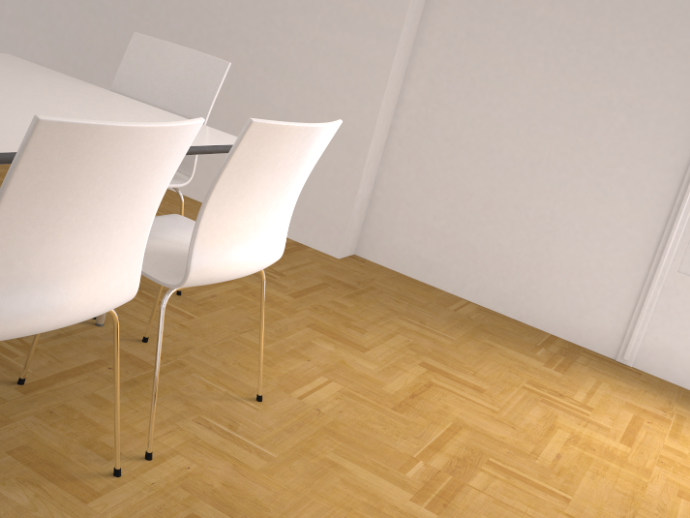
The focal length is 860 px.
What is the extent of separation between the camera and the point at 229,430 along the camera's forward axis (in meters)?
2.49

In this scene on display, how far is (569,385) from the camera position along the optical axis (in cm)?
359

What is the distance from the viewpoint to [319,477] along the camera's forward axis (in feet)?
7.80

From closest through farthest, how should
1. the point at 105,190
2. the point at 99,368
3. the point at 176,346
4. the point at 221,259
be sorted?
1. the point at 105,190
2. the point at 221,259
3. the point at 99,368
4. the point at 176,346

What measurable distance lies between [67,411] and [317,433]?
0.74m

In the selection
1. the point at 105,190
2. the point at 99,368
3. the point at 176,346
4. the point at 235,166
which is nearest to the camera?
the point at 105,190

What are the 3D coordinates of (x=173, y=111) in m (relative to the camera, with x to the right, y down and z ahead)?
(-0.66, -0.56, 3.26)

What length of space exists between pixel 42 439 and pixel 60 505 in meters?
0.28

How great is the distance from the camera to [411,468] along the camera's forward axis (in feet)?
8.43

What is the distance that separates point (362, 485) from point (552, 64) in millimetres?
2413

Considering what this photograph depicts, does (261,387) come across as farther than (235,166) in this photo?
Yes

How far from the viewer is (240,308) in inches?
135

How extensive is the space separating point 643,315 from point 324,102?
1.85 m

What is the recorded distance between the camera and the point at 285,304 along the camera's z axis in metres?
3.60

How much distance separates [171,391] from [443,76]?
2.34 metres

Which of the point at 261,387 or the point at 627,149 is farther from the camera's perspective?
the point at 627,149

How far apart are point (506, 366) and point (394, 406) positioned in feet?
2.73

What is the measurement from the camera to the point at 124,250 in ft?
6.07

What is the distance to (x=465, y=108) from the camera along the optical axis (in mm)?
4231

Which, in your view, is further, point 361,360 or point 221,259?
point 361,360

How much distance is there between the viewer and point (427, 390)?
3.14 metres

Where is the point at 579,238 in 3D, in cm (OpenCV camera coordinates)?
(110, -10, 408)

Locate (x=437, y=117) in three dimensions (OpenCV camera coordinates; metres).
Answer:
(0.47, -0.71, 4.30)
